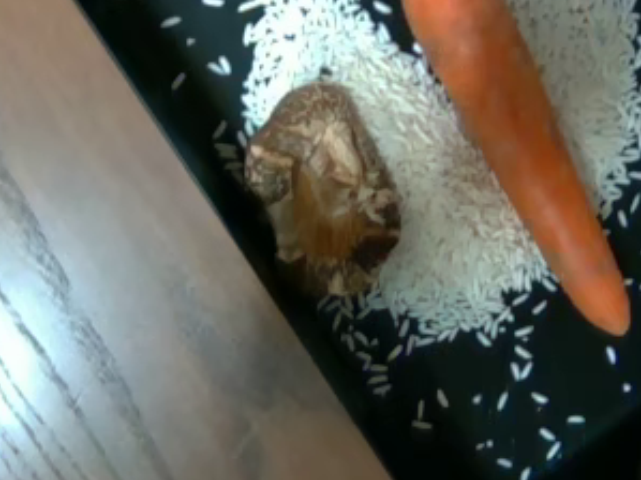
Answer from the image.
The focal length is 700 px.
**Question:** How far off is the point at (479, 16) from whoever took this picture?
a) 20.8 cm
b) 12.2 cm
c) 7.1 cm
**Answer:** a) 20.8 cm

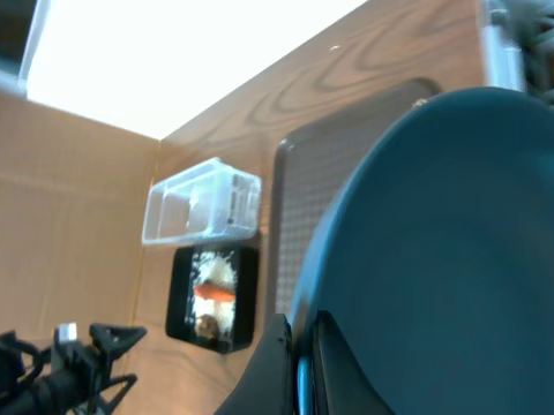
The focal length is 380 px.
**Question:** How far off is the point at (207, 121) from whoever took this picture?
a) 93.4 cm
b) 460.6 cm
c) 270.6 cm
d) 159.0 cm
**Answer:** a) 93.4 cm

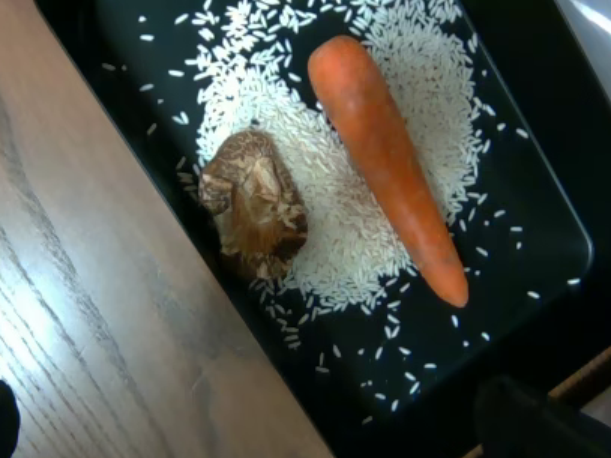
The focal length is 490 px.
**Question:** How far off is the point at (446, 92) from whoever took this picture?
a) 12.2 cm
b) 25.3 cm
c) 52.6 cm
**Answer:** b) 25.3 cm

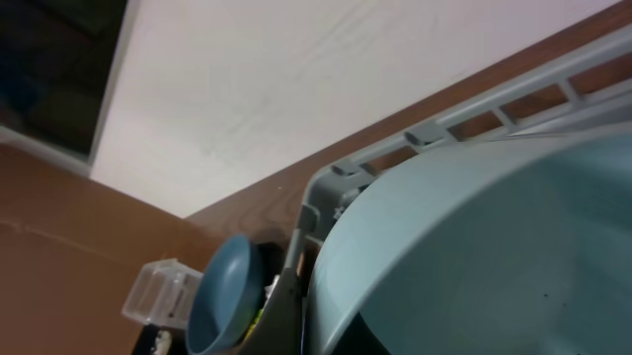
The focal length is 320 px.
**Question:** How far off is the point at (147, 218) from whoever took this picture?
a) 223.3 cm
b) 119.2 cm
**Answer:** b) 119.2 cm

